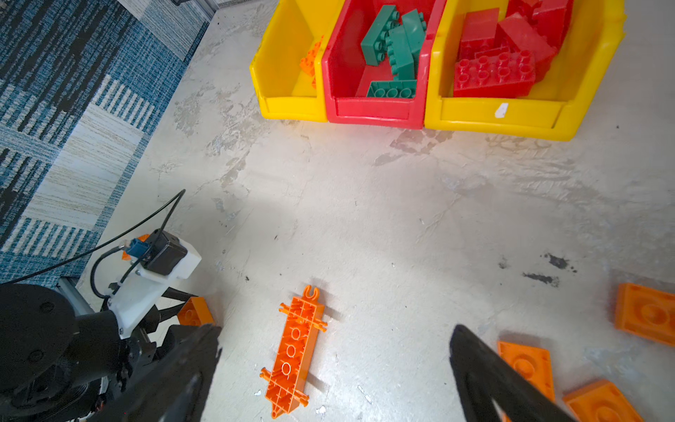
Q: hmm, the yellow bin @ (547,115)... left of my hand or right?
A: Right.
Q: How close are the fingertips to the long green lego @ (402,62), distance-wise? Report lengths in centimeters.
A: 29.2 centimeters.
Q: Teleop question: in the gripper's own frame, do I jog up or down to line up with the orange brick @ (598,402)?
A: Down.
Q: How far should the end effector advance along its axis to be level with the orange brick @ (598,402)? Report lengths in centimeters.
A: 2.4 centimeters.
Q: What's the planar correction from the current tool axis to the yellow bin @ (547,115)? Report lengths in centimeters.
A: Right 18.0 centimeters and up 6.3 centimeters.
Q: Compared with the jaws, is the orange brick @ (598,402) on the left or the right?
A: Right.
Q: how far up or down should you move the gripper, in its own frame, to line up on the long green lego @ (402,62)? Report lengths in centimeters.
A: Up 10.5 centimeters.
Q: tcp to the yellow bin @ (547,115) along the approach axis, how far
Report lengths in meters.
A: 0.145 meters.
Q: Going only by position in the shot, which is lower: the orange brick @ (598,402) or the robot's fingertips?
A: The orange brick @ (598,402).
